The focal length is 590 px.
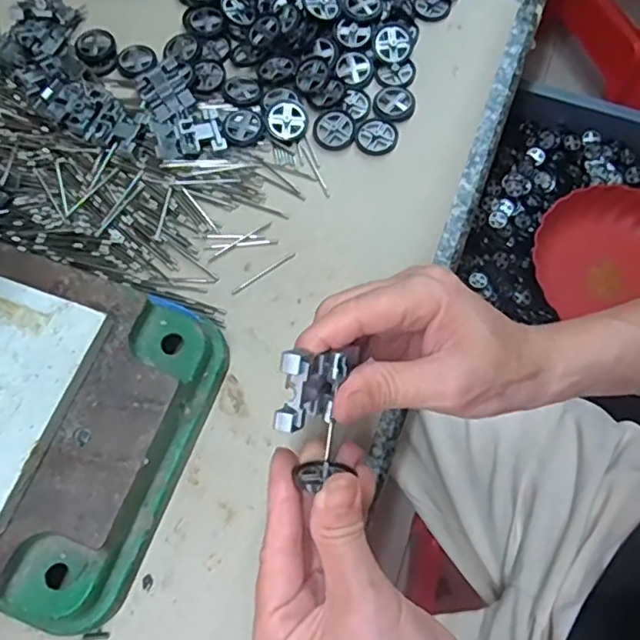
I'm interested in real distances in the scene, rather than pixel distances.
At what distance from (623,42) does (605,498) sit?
3.218ft

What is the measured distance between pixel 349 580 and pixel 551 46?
1.394 metres

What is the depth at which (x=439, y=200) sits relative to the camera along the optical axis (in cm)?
37.1

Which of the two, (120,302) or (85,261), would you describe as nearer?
(120,302)

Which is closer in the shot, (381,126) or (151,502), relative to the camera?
(151,502)

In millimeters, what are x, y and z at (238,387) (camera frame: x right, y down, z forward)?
(-45, 37, 329)

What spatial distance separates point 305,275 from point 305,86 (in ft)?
0.448

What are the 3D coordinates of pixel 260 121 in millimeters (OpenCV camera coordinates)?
(-39, -129, 389)

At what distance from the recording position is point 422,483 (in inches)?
21.27

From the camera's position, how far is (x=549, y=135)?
34.26 inches

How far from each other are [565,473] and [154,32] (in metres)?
0.450

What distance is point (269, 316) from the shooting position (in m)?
0.344

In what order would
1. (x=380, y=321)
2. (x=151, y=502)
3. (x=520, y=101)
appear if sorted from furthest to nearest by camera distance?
1. (x=520, y=101)
2. (x=151, y=502)
3. (x=380, y=321)

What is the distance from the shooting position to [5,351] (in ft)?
0.925

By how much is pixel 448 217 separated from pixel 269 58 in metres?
0.165

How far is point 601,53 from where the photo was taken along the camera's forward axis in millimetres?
1146

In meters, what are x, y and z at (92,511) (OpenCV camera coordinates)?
(-0.102, 0.085, 0.266)

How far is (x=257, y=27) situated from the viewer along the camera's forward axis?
41.1 cm

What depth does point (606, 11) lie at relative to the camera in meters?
1.111

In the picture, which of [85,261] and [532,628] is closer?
[85,261]

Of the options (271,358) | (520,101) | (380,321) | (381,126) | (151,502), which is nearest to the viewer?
(380,321)

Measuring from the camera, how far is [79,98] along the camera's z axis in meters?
0.378

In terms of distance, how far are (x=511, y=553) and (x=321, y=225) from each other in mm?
307
